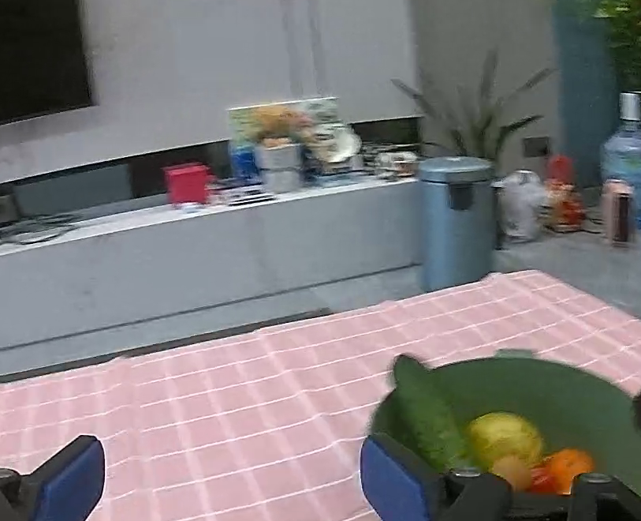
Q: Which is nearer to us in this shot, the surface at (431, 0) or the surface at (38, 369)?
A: surface at (38, 369)
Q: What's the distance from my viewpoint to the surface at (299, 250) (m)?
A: 1.92
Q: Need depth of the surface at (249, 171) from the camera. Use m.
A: 2.03
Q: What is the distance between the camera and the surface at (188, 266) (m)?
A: 1.80
